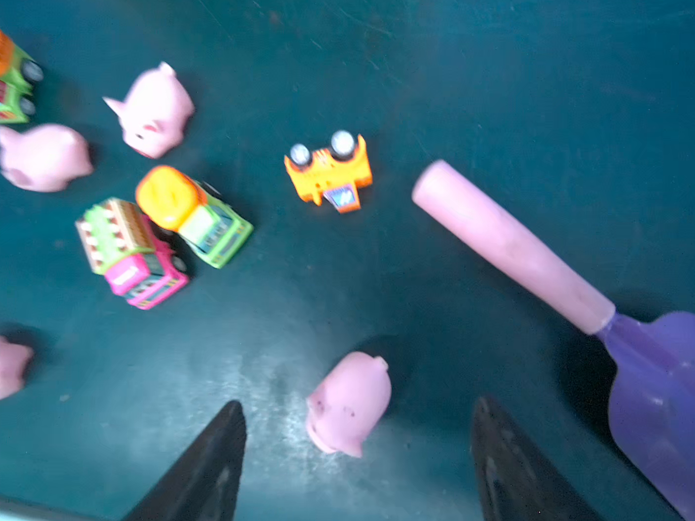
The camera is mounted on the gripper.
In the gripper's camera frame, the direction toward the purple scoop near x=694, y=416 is down.
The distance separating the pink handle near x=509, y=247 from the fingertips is 10.6 cm.
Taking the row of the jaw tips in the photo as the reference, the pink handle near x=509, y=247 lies above it.
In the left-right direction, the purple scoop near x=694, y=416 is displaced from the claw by 14.6 cm to the right.
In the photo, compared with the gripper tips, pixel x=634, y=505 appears lower.
